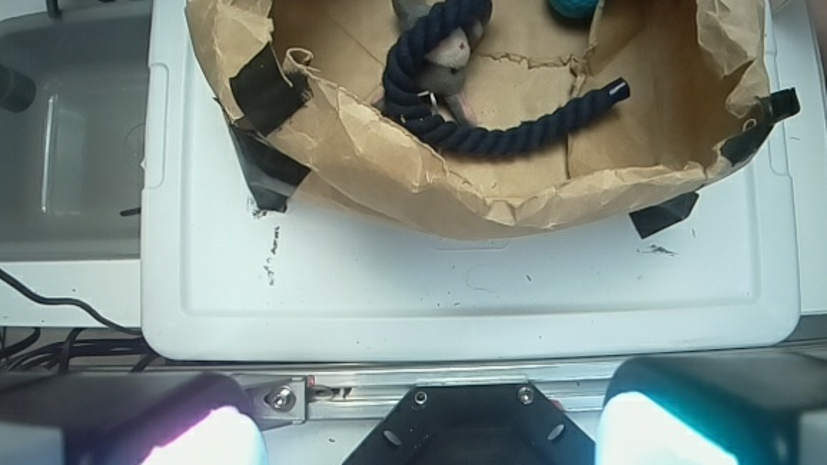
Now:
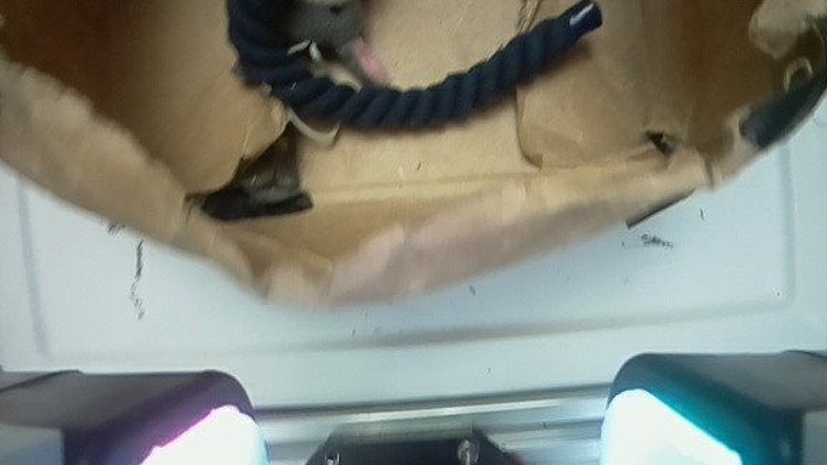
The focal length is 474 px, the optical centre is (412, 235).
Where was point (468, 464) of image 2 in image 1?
[526, 402]
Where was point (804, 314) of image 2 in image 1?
[769, 309]
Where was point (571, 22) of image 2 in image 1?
[610, 93]
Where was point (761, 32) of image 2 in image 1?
[732, 105]
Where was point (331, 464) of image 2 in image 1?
[419, 403]
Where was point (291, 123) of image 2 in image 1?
hidden
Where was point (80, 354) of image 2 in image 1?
[216, 311]
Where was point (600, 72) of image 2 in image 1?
[624, 128]
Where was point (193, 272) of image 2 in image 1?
[319, 251]
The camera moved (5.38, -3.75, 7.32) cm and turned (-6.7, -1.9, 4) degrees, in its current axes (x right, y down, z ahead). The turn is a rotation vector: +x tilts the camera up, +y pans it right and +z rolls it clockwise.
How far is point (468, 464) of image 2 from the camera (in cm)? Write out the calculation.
Same point in image 1: (526, 402)
Lens distortion: small
Without the rotation = (526, 402) rotated by (6.7, 1.9, -4) degrees = (548, 335)
Disparity in y = 335 - 464 = -129 px
Pixels from centre = 335 - 235 = 100 px
Depth = (focal length × move down - pixels from centre × move ahead) / disparity = (474 × (-3.75) - 100 × 7.32) / (-129) = (-1777.5 - 732) / (-129) = -2509.5 / (-129) = 19.5 cm
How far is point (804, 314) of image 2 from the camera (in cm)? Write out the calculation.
Same point in image 1: (769, 309)
Lens distortion: too large to triangulate
Estimated depth ≈ 19.9 cm
